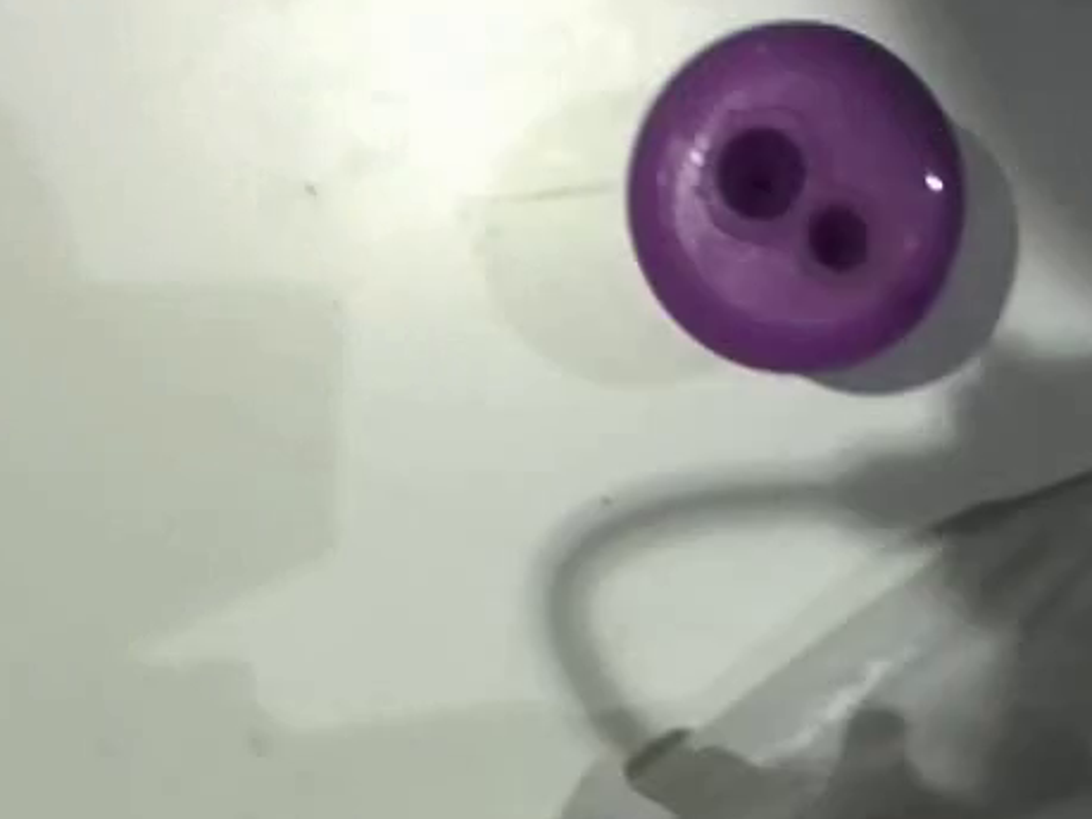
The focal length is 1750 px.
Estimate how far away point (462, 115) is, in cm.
28.2
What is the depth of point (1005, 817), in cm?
23.9
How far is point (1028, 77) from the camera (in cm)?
27.8
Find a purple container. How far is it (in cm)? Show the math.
Pixel: (795, 151)
Edge pixels: (794, 22), (794, 372)
Size in pixels = 372 - 22 = 350 px
True size ≈ 4.4 cm
Depth = focal length · true size / size in pixels = 1750 · 4.4 / 350 = 22.0 cm
